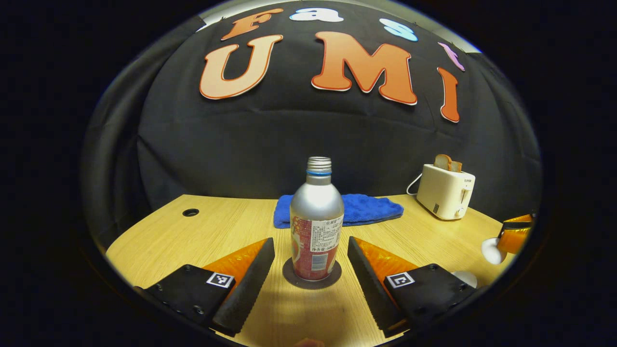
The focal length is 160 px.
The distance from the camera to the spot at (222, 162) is 419 millimeters.
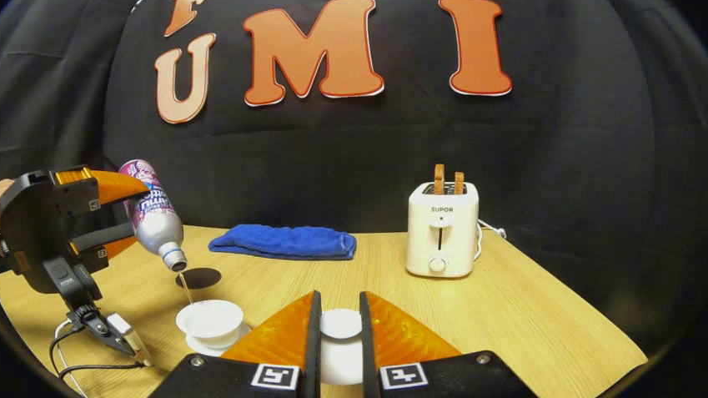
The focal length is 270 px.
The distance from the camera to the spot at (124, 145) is 742 millimeters.
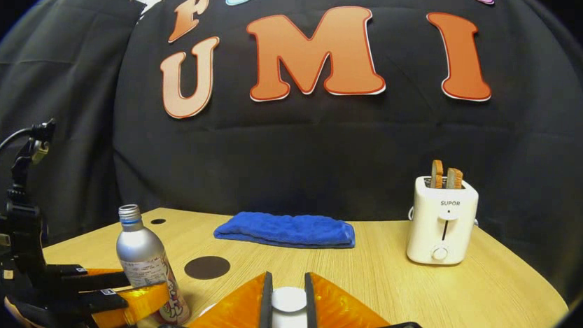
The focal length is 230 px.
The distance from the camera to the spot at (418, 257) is 338 millimeters.
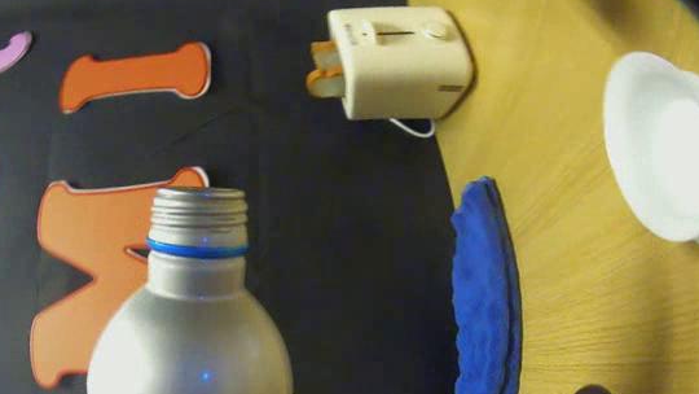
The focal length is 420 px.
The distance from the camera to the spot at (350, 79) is 503 millimeters.
